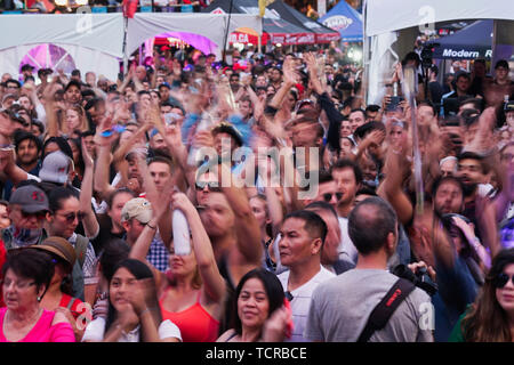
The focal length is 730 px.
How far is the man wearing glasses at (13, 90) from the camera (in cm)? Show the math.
Edge pixels: (16, 80), (16, 99)
Real span ≈ 31.5 cm
Span in pixels = 99 - 80 = 19 px
Depth = focal length · real span / span in pixels = 730 · 31.5 / 19 = 1210.3 cm
